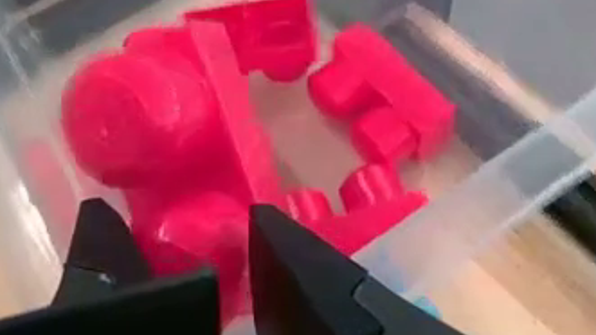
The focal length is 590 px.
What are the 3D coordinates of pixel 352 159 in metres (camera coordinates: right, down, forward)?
(0.023, -0.004, 0.276)

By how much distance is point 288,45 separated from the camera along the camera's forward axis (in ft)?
0.894

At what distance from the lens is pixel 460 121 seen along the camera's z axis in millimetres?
288

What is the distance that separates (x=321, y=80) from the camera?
0.276 m

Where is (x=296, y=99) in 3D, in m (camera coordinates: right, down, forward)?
(-0.002, -0.034, 0.291)

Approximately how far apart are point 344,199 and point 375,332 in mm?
185

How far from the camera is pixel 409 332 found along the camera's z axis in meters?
0.066

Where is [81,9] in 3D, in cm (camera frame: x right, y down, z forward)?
(-12.7, -9.2, 32.4)

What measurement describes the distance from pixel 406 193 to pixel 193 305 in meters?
0.196

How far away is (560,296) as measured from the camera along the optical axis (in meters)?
0.251

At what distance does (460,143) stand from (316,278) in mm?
218

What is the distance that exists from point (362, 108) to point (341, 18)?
6.9 centimetres

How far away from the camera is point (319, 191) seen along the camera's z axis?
252 mm

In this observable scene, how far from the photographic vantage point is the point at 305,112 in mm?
288

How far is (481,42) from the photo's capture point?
0.292 m

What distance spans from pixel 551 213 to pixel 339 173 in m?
0.089

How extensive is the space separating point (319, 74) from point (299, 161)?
1.64 inches

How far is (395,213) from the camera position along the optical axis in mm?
235
